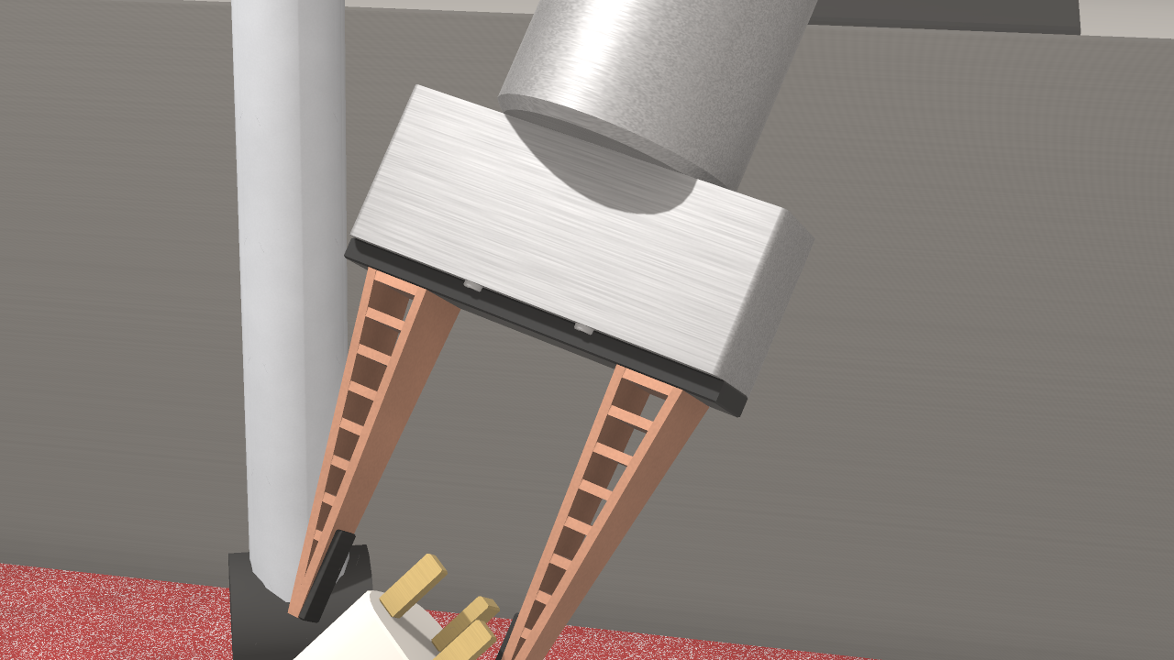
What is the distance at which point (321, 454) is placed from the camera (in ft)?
3.069

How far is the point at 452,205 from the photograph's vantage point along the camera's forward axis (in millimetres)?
508

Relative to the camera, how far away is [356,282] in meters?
1.396

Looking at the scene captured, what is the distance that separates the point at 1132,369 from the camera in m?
1.284

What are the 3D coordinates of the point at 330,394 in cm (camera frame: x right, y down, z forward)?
(-12.2, 3.1, 92.6)

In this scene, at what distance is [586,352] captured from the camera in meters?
0.489

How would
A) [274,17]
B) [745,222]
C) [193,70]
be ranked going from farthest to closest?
[193,70] → [274,17] → [745,222]

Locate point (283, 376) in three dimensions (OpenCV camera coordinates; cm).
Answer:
(-14.2, 2.2, 91.3)

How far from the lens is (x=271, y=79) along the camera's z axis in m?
0.853

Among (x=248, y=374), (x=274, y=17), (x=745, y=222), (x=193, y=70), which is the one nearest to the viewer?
(x=745, y=222)

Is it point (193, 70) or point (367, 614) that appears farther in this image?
point (193, 70)

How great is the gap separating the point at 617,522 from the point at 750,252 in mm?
75

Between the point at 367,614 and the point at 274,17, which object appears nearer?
the point at 367,614

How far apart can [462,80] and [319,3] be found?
49.5cm

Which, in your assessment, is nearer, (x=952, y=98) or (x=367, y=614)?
(x=367, y=614)

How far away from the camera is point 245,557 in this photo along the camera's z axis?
0.982 metres

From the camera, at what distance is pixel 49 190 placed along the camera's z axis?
143.3 centimetres

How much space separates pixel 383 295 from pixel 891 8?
173.4 centimetres

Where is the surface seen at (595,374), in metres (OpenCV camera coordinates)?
(0.006, 0.031, 1.372)

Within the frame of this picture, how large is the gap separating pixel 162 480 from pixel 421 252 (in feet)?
3.332

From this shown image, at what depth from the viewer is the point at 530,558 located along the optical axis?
1421 mm

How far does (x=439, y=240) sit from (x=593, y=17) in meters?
0.072

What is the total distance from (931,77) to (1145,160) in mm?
146
